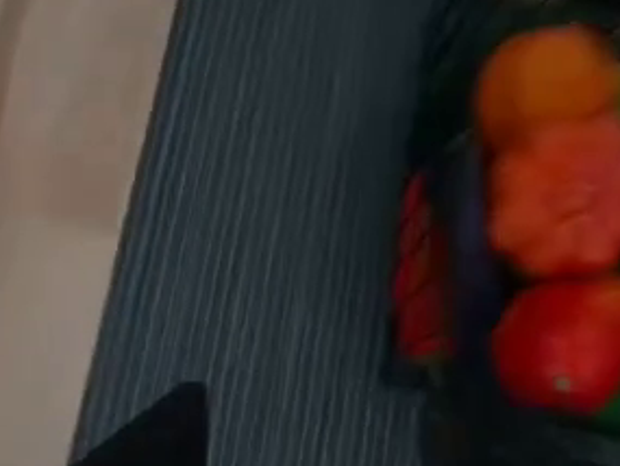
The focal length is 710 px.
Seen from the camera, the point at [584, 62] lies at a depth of 36.7 cm.
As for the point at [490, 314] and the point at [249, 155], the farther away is the point at [249, 155].
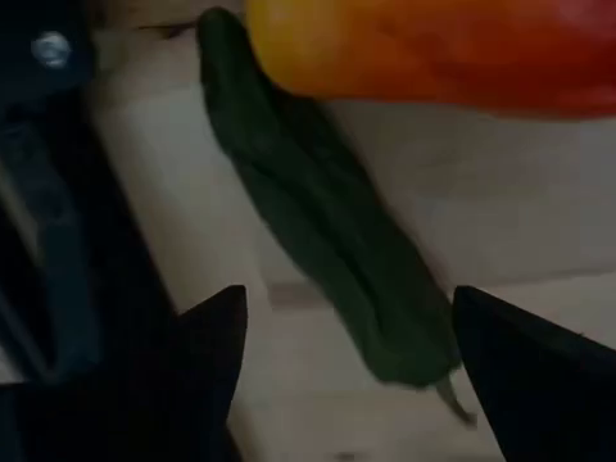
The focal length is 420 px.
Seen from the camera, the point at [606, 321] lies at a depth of 15.2 cm.
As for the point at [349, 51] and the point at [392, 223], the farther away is the point at [392, 223].
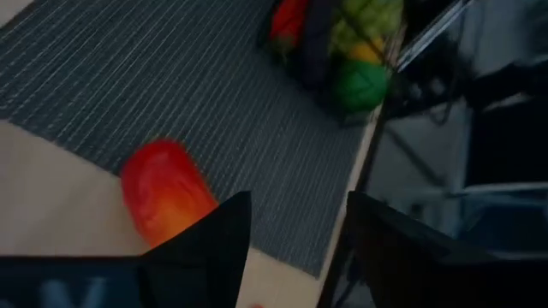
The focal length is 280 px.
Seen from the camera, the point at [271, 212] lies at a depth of 29.9 cm.
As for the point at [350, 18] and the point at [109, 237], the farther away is the point at [350, 18].
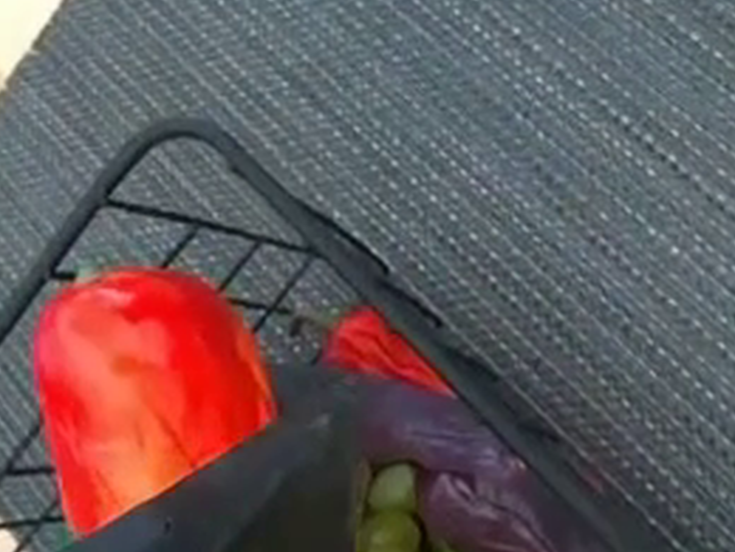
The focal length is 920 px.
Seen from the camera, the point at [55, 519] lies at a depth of 40.6 cm.
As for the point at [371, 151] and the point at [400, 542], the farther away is the point at [371, 151].
